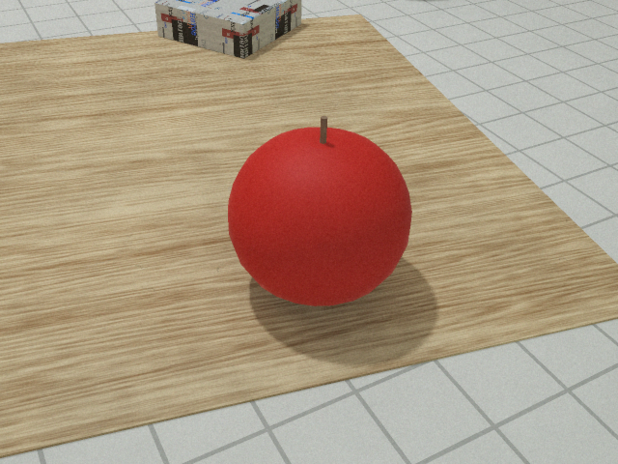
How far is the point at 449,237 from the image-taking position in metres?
0.316

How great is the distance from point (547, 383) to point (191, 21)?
0.353 meters

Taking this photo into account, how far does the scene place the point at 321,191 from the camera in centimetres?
23.4

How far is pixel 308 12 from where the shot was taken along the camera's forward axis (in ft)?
1.825

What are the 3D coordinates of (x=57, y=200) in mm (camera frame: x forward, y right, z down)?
(330, -124, -15)

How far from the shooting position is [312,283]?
0.243 meters

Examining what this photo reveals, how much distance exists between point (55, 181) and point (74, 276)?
79mm

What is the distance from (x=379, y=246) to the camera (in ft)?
0.794

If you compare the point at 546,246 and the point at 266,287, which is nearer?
the point at 266,287

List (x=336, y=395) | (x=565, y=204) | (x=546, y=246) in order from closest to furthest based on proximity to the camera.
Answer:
1. (x=336, y=395)
2. (x=546, y=246)
3. (x=565, y=204)

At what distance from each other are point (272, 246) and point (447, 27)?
365mm

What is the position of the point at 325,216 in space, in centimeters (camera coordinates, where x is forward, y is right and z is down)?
(23.3, 0.6, -0.6)

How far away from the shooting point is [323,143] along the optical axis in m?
0.248

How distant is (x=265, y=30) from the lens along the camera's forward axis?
48.5 cm

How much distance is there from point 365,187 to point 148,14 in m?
0.372

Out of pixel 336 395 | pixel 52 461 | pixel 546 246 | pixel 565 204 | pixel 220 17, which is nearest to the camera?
pixel 52 461

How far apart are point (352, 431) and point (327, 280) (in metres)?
0.053

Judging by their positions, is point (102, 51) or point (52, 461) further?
point (102, 51)

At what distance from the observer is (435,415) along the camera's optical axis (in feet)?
0.774

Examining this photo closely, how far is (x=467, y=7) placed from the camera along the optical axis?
578mm

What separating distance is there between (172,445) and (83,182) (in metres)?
0.170

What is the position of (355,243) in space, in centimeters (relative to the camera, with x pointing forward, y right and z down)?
(23.6, 1.7, 0.4)
